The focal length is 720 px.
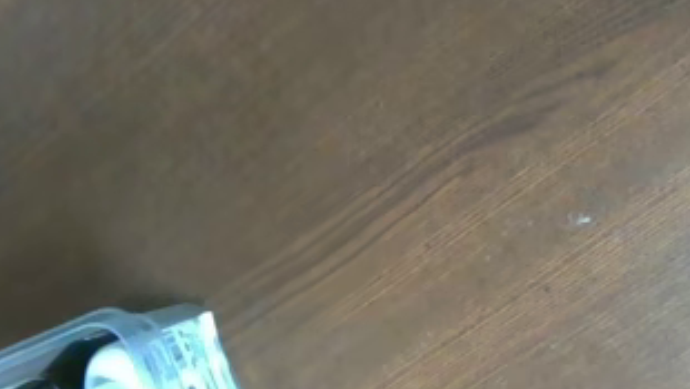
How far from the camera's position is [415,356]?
1.387 ft

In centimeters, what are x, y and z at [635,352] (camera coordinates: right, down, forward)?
(16.0, 8.7, 38.9)

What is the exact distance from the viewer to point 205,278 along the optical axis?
458 millimetres

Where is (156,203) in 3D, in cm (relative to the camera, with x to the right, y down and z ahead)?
(-11.7, 0.5, 46.7)

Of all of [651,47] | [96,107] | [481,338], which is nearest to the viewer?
[651,47]

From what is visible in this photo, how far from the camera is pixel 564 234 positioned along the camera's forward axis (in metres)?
0.397

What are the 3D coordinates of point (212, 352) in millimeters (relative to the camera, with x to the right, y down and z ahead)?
(-76, 92, 437)

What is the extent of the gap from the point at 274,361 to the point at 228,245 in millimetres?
76

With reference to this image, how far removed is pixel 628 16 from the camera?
0.384 meters

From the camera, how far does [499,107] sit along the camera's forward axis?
0.406 metres

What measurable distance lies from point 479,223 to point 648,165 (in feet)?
0.325

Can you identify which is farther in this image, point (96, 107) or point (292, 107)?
point (96, 107)

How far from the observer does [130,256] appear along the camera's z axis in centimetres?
47.3

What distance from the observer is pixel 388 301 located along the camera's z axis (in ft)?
1.400

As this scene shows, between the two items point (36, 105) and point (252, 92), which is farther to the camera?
point (36, 105)

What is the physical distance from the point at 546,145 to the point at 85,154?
291 millimetres

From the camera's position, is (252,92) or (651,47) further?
(252,92)

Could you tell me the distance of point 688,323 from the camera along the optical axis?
38.0cm

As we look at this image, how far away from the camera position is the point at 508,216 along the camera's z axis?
0.406 meters

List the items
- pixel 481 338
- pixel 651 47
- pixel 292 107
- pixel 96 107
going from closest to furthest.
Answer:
pixel 651 47 < pixel 481 338 < pixel 292 107 < pixel 96 107

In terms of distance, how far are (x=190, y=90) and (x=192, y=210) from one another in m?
0.075

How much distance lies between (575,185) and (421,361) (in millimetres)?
134

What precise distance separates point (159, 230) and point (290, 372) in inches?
4.76
